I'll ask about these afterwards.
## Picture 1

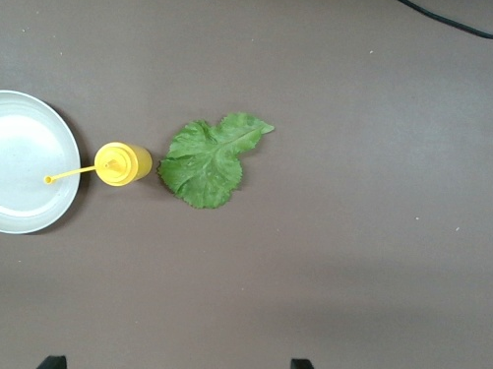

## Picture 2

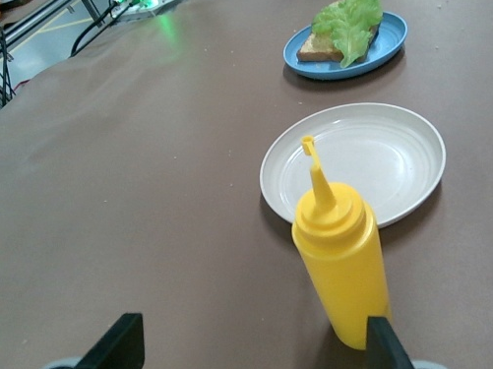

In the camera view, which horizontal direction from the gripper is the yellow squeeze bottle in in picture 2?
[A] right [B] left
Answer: A
